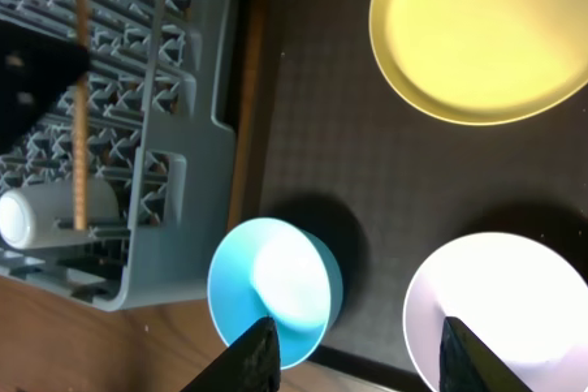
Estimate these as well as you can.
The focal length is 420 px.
Input: Which is the shorter reach from the fingertips, the yellow plate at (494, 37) or the white bowl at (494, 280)?
Output: Measured against the yellow plate and the white bowl, the gripper tips sit closer to the white bowl.
Input: is the dark brown tray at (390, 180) on the gripper's right side
Return a boolean.
Output: True
Input: Along the approach axis only, how far from the fingertips to the dark brown tray?
Output: In the gripper's forward direction, the gap from the tips to the dark brown tray measures 248 millimetres.
